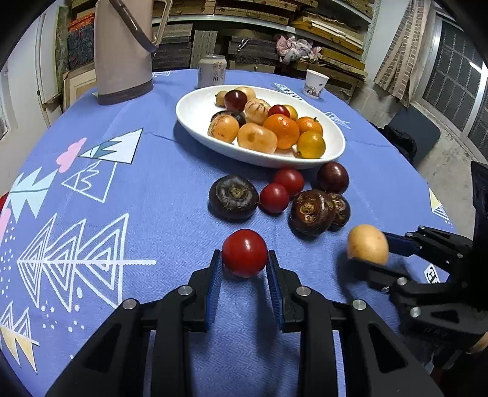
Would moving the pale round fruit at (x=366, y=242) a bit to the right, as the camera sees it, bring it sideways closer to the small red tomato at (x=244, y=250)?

No.

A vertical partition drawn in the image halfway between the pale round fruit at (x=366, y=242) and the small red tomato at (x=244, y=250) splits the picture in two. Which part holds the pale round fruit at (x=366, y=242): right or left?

Right.

